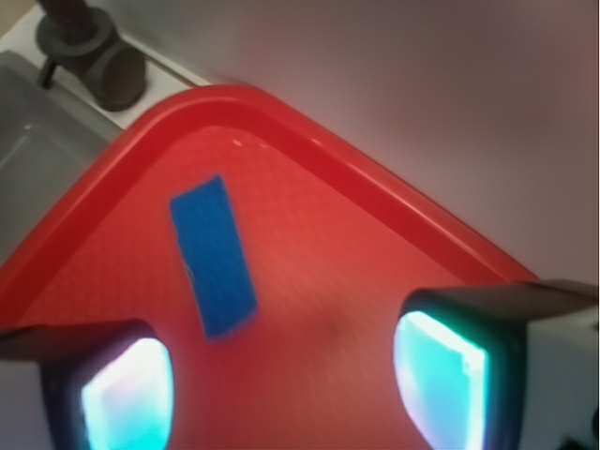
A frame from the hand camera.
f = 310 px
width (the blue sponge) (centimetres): 2.5
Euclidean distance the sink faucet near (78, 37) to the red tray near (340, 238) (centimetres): 16.5
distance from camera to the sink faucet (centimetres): 14.0
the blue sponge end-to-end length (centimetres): 6.5
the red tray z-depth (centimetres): 15.9
